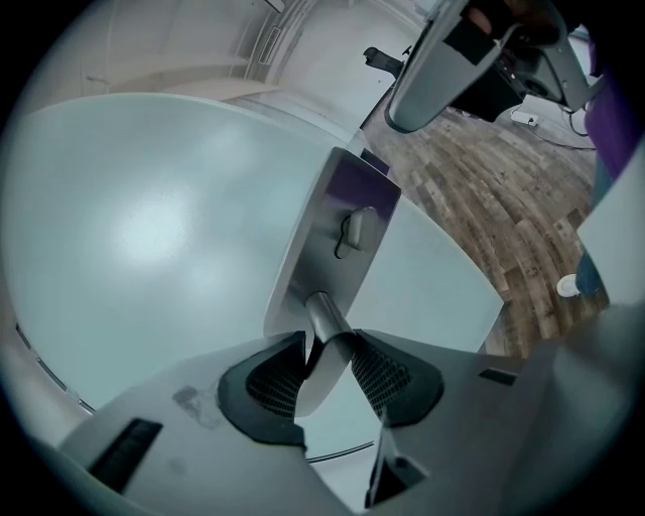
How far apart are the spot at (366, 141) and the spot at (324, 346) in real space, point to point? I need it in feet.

Looks like 12.5 ft.

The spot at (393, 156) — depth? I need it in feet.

That's 5.8 ft.

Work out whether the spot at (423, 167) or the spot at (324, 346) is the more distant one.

I think the spot at (423, 167).

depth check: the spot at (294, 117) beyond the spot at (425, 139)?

yes

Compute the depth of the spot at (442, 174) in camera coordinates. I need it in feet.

Maybe 3.4 ft.

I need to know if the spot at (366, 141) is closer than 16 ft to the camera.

yes

